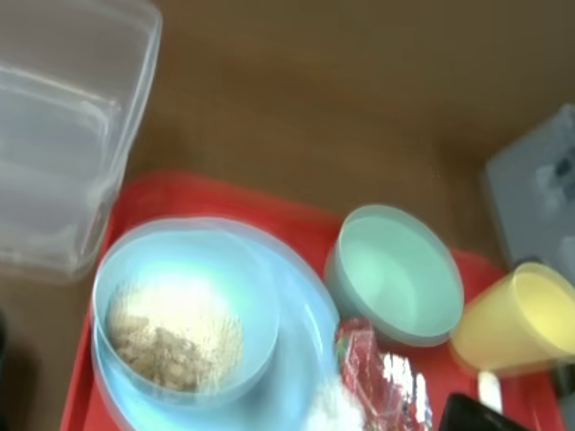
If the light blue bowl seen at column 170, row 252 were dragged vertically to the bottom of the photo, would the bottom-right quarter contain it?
No.
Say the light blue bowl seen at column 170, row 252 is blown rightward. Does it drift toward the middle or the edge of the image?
The middle.
